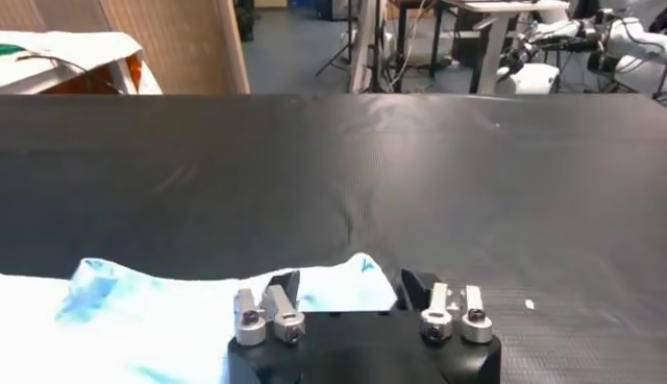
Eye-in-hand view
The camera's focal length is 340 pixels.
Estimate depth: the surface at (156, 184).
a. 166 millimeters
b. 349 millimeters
b.
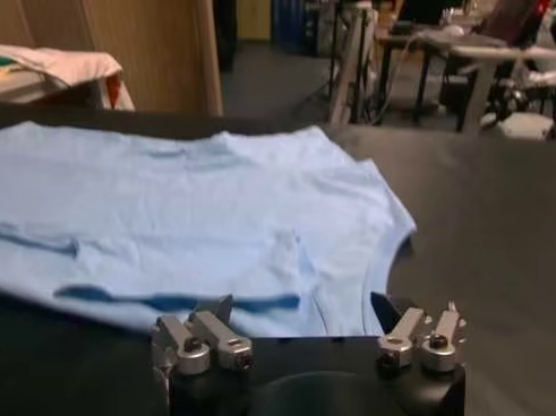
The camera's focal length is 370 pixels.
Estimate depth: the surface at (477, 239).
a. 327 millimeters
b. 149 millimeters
a.
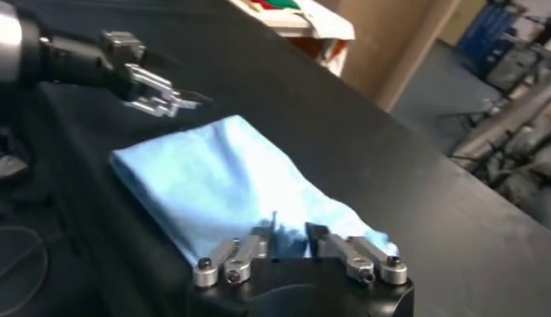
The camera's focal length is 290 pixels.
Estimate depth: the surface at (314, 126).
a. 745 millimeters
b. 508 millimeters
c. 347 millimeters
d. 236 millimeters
b.
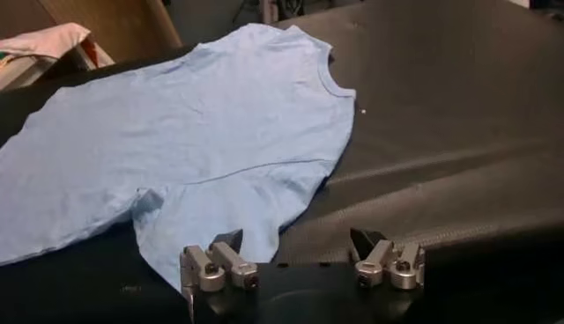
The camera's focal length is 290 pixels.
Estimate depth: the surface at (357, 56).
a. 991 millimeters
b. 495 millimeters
b.
